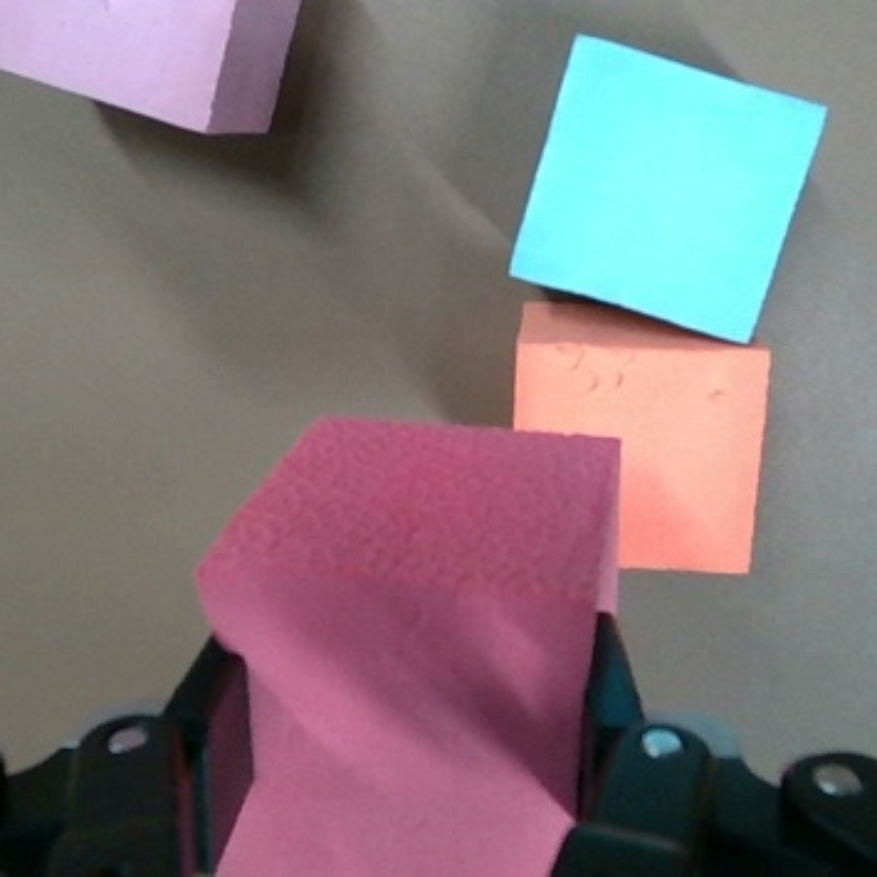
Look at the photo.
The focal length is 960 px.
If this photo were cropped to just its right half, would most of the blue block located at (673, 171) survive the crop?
yes
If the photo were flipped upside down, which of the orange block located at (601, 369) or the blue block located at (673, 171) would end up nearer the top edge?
the orange block
